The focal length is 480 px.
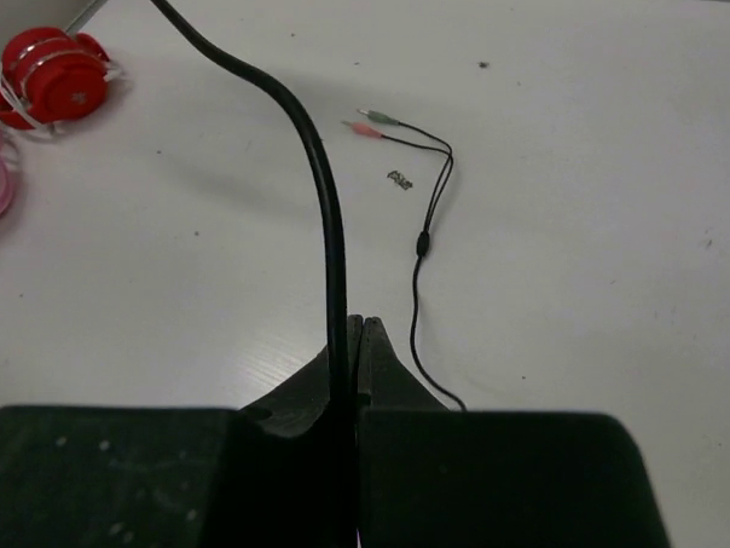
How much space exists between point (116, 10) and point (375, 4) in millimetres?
385

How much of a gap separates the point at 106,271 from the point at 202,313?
12.2cm

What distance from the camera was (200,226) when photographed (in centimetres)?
47.1

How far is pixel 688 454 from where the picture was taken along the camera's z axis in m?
0.304

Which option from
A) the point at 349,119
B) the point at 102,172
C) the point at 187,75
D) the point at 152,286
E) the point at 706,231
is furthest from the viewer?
the point at 187,75

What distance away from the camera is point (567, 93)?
1.495 feet

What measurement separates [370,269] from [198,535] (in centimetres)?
38.4

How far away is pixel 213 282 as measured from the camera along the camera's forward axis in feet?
1.441

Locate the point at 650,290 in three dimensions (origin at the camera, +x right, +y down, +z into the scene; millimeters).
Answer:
(220, 13, 356)

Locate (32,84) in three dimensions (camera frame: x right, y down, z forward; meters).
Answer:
(-0.364, -0.208, 0.523)

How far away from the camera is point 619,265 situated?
0.369 meters

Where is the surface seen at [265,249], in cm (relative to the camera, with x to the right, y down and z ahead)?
(-9.2, -2.3, 44.4)

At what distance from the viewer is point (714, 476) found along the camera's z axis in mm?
297

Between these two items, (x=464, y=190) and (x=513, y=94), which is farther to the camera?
(x=513, y=94)

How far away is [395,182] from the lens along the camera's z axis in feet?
1.472

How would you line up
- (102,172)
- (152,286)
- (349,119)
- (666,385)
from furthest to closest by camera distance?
(102,172) > (349,119) > (152,286) > (666,385)

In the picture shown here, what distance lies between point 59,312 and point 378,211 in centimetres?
31.9

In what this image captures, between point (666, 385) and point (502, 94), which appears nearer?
point (666, 385)

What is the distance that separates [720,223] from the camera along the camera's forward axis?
367 millimetres

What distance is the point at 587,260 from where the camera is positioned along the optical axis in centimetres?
37.7

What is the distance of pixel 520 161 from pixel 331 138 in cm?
19.0

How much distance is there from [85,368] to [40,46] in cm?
36.8

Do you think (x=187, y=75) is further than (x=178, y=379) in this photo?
Yes
